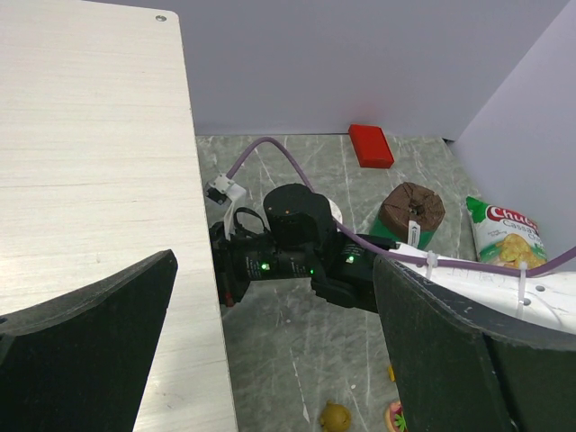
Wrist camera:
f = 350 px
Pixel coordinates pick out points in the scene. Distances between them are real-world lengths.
Going straight from point <22, 70> to point <518, 264> covers 796 millimetres.
Going straight from point <202, 236> to point <504, 101> covers 926 millimetres.
Going straight from point <111, 129> to point <139, 157> covers 40 millimetres.
Along the camera's viewing axis, point <22, 70> is 302 millimetres out.
The depth at point <139, 157> is 276 millimetres.
The depth of point <518, 264> is 668 millimetres.
